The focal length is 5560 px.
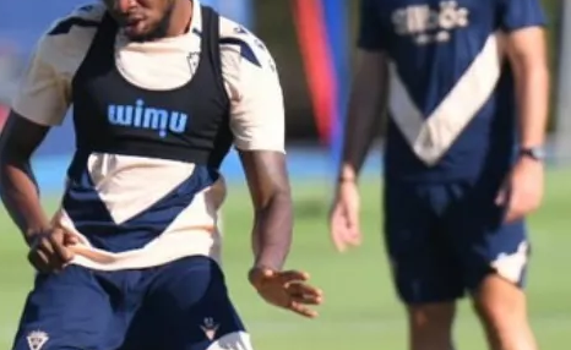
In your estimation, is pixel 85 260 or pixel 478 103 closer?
pixel 85 260

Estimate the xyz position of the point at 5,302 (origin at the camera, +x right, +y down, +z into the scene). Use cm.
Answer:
(-215, 98, 4270)

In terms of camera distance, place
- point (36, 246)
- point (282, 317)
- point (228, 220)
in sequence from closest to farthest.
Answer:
point (36, 246) → point (282, 317) → point (228, 220)

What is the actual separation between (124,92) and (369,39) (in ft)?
19.6

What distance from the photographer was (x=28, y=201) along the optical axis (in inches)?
590

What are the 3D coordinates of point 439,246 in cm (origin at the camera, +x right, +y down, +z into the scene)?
(57, 26, 2058)

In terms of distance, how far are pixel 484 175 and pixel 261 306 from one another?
21.0 meters

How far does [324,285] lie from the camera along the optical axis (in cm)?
4442

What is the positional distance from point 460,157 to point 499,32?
1.58ft

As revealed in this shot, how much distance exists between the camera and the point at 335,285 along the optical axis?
44.5 meters

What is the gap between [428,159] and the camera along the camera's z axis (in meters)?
20.4

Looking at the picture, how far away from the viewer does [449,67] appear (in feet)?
66.5

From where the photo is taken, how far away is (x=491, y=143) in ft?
66.8

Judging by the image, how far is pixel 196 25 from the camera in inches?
590

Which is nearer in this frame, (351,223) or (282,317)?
(351,223)

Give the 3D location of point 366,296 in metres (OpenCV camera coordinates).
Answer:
(0.62, 0.93, 42.33)

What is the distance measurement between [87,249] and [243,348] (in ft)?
1.61

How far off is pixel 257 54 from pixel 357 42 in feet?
20.4

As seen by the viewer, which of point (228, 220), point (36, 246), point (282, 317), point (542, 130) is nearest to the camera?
point (36, 246)

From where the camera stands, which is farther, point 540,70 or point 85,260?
point 540,70

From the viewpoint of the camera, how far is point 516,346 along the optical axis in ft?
67.1

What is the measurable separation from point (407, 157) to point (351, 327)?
16.8 m

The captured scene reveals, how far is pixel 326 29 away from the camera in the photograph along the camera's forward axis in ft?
204
